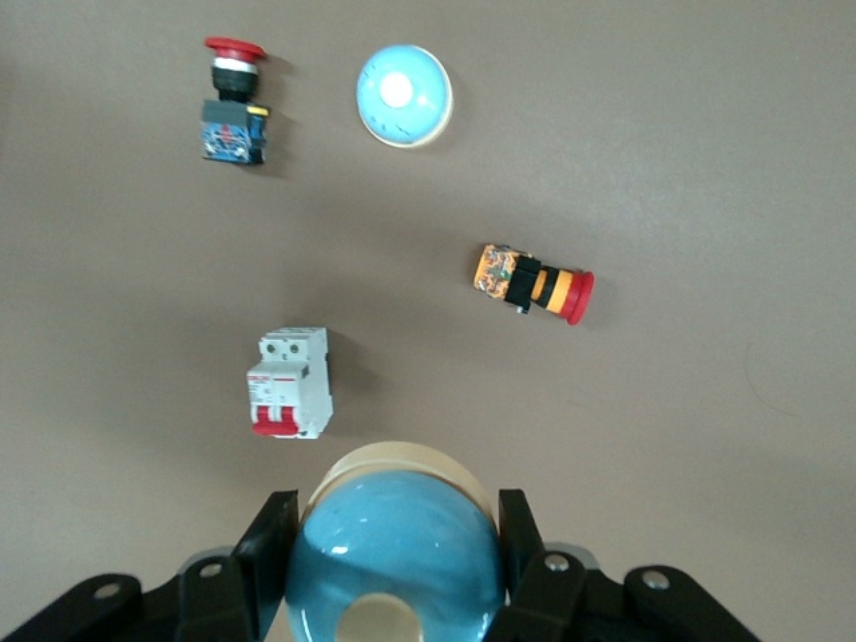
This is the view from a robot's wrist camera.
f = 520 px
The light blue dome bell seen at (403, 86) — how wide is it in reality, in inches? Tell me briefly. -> The breadth of the light blue dome bell seen at (403, 86) is about 2.4 inches.
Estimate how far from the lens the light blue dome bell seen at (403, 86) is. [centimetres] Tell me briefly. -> Measured from the camera, the light blue dome bell seen at (403, 86) is 32.0 centimetres away.
